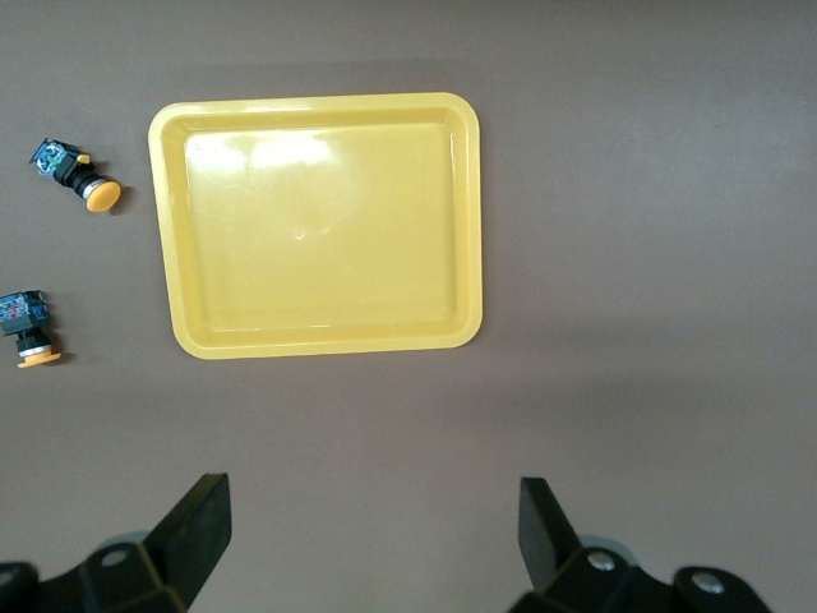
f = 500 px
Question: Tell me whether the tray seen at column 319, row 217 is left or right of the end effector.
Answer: left

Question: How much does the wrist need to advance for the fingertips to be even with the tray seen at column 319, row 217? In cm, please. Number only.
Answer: 39.2

